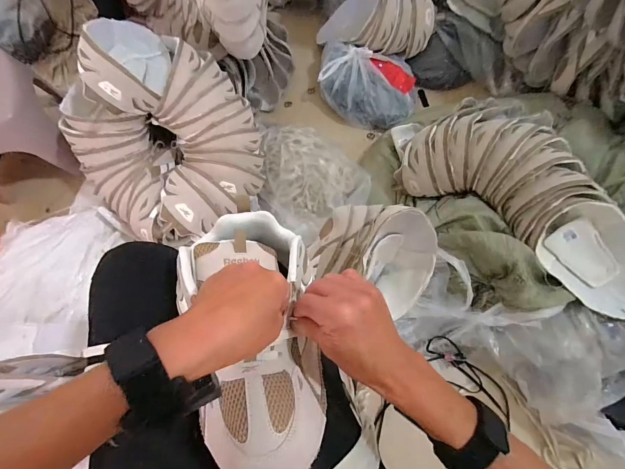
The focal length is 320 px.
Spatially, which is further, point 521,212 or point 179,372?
point 521,212

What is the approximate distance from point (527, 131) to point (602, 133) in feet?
0.908

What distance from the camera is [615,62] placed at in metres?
0.689

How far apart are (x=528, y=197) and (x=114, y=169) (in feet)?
2.711

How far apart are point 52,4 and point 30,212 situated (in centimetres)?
64.2

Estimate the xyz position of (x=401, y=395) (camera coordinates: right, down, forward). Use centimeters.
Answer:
(7.0, 12.7, 24.8)

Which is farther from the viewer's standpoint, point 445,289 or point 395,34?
point 395,34

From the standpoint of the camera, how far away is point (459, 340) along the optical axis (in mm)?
637

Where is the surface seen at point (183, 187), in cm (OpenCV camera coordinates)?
(-23.5, -8.5, 58.4)

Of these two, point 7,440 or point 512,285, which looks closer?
point 7,440

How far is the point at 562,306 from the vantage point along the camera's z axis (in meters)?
0.580

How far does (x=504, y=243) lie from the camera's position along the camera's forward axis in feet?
1.898

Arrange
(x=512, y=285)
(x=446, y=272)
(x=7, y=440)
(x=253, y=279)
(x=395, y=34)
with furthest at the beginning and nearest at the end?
1. (x=395, y=34)
2. (x=446, y=272)
3. (x=512, y=285)
4. (x=253, y=279)
5. (x=7, y=440)

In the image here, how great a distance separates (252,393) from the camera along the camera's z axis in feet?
0.831

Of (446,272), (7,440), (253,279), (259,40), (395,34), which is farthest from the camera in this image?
(395,34)

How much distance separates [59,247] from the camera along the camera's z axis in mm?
630

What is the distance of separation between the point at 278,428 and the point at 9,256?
67.6 centimetres

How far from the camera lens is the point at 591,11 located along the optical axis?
63.2 cm

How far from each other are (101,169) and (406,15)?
794 millimetres

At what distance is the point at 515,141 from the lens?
1.993 feet

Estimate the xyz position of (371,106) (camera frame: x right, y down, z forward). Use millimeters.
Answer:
(154, -331, 839)

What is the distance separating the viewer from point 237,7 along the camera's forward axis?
0.613m

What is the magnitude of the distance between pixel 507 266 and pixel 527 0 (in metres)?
0.654
